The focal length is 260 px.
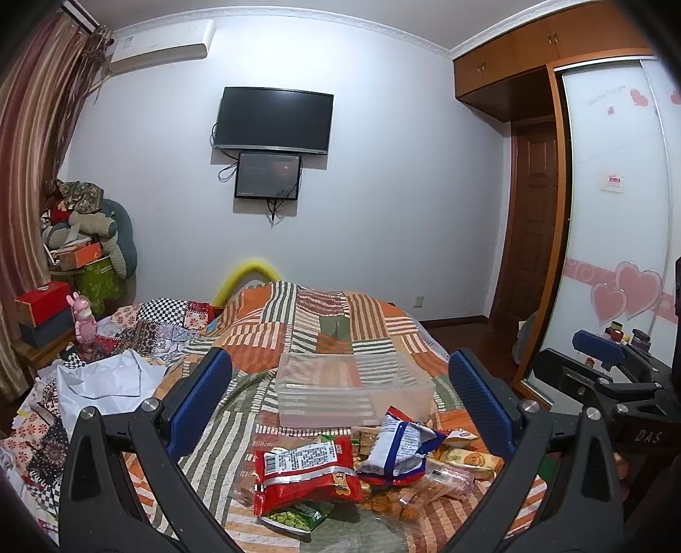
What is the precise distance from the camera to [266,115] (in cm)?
136.6

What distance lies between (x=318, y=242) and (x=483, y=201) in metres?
1.519

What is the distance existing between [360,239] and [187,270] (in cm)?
121.7

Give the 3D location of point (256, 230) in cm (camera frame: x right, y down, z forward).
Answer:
(-54.7, -28.4, 161.3)

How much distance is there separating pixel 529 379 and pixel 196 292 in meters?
2.219

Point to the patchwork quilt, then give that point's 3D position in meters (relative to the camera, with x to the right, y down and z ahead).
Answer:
[324, 323], at (-0.055, 0.158, 0.831)

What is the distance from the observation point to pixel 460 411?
15.91 inches

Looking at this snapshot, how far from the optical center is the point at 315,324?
0.805m

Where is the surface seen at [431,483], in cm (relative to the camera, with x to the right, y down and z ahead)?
(10.5, 24.4, 21.9)

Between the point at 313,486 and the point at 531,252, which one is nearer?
the point at 313,486

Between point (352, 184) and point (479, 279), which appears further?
point (479, 279)

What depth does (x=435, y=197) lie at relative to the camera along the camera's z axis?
1894 mm

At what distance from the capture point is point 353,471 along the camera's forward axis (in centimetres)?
22.4

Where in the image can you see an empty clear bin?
(356, 391)

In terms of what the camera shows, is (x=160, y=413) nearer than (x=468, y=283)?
Yes

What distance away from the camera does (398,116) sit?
1.645 m

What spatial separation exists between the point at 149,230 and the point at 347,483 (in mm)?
1830

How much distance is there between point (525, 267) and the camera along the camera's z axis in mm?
1847

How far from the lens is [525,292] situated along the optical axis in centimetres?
183.2
